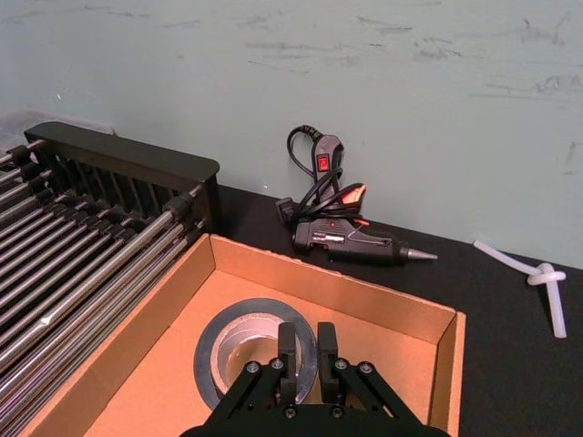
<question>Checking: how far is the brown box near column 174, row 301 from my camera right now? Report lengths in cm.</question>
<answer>The brown box near column 174, row 301 sits about 26.9 centimeters away.</answer>
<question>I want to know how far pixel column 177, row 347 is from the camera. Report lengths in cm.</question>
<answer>It's about 25.6 centimeters away.</answer>
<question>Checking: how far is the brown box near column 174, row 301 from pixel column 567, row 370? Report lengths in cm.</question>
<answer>Estimated: 28.0 centimeters.</answer>
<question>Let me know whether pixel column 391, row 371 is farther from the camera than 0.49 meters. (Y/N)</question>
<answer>N</answer>
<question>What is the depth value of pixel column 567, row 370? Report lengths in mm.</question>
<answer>About 241 millimeters.</answer>
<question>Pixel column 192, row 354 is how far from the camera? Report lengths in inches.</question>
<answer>It's about 9.9 inches away.</answer>
